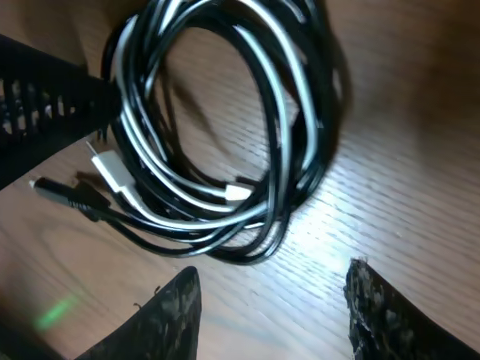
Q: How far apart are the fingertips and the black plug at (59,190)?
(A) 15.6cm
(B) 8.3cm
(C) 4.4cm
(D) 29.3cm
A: (A) 15.6cm
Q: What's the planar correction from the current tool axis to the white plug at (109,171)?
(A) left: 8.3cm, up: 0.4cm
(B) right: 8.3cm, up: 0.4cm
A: (A) left: 8.3cm, up: 0.4cm
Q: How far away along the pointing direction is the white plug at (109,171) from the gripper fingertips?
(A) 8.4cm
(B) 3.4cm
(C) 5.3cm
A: (A) 8.4cm
